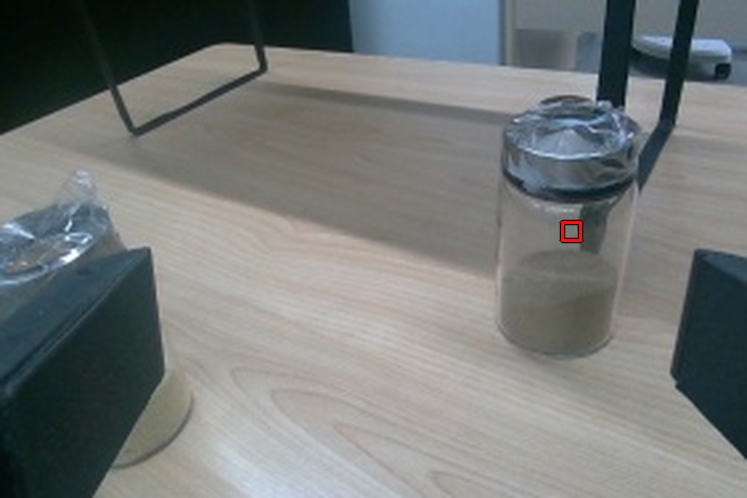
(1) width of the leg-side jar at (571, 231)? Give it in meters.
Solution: About 0.061 metres.
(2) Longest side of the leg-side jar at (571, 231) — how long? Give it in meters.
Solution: About 0.131 metres.
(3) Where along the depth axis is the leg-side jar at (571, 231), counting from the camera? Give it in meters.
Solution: About 0.259 metres.
